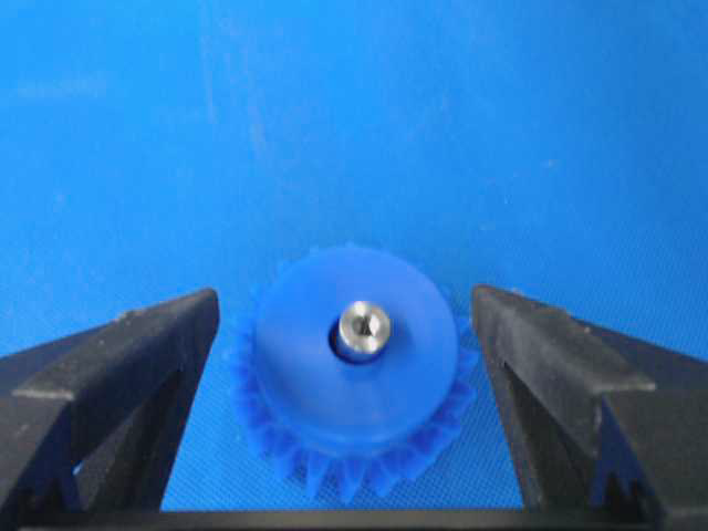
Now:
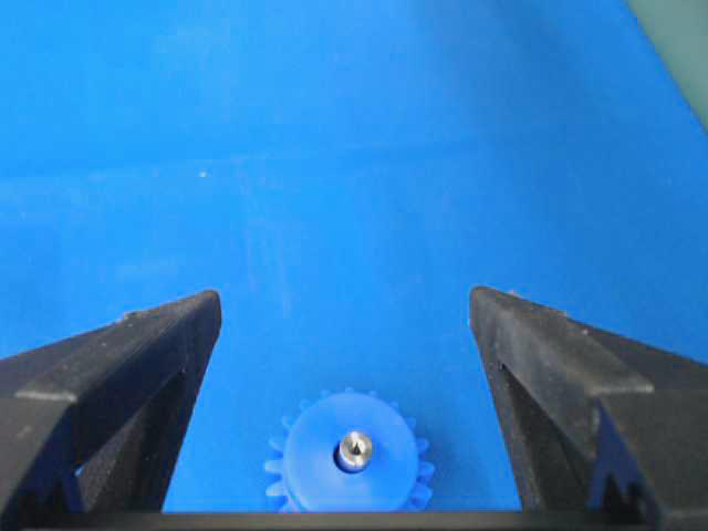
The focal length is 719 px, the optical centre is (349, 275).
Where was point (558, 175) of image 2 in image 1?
out of view
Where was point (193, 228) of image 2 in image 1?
[130, 37]
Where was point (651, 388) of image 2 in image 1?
on the gripper
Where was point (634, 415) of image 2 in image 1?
on the gripper
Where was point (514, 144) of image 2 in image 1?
out of view
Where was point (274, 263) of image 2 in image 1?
[245, 85]
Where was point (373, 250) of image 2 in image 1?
[381, 70]
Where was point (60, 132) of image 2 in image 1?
out of view
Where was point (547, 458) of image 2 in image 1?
on the gripper
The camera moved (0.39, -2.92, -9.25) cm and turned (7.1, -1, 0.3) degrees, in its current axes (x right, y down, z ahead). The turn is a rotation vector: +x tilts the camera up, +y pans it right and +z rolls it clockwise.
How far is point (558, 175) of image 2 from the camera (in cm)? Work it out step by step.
Match in image 1: out of view, so can't triangulate
Depth by eye ≈ 39.2 cm
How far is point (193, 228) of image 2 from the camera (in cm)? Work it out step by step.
Match in image 1: (130, 37)
Lens distortion: small
With the camera's turn undone = (130, 37) rotated by (-7.1, 1, -0.3) degrees = (149, 134)
Parallax in y = 134 - 228 = -94 px
Pixels from centre = 134 - 275 = -141 px
Depth = (focal length * move down - pixels from centre * move ahead) / parallax = (719 * (-2.92) - (-141) * (-9.25)) / (-94) = (-2099.48 - 1304.25) / (-94) = -3403.73 / (-94) = 36.2 cm
